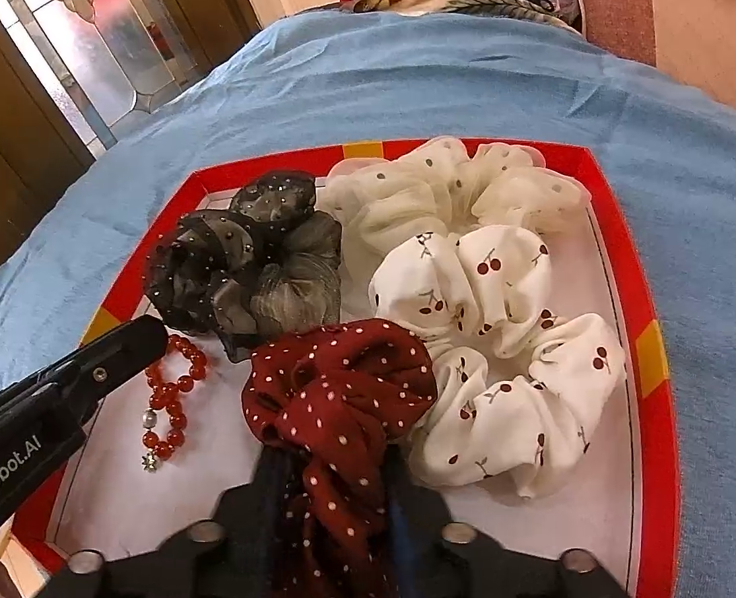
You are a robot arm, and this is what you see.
Which object has the greater depth, the red-rimmed tray located at column 660, row 420 or pixel column 537, row 160?
pixel column 537, row 160
Pixel column 616, row 558 vs pixel column 23, row 273, which is nearer the lens?
pixel column 616, row 558
Can you tell how far pixel column 171, row 146 is from the camera? [inches]
15.7
Distance between pixel column 171, row 146 and the red-rimmed tray located at column 660, row 420 please
[inches]
18.9
Estimate how far from the lens pixel column 26, row 279 is. [inches]
12.7
Looking at this photo, what's the depth of pixel column 535, row 332? [inches]
5.0
